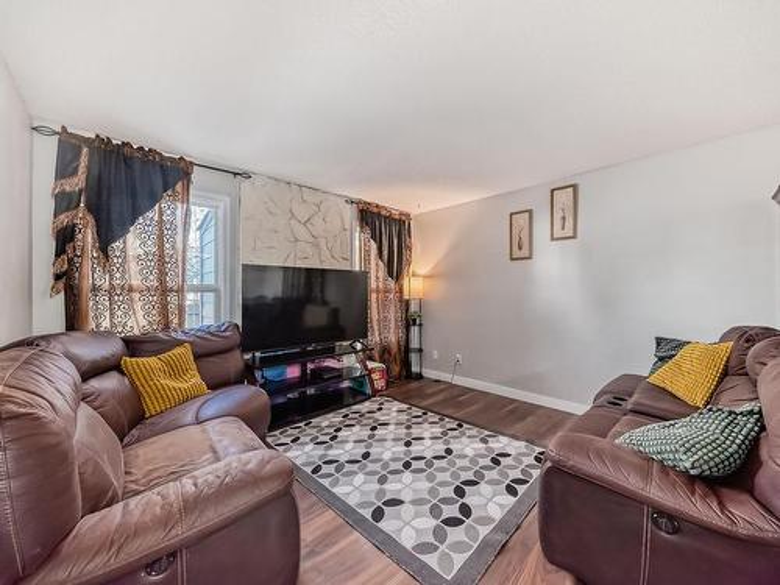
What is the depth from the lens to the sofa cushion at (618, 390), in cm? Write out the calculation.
Opposite edges: (592, 404), (645, 376)
Actual size across the view ≈ 39.9 cm
Size in pixels = √((645 - 592)² + (404 - 376)²) = 60 px
Focal length ≈ 340 px
Depth = focal length × actual size / size in pixels = 340 × 39.9 / 60 = 226.1 cm
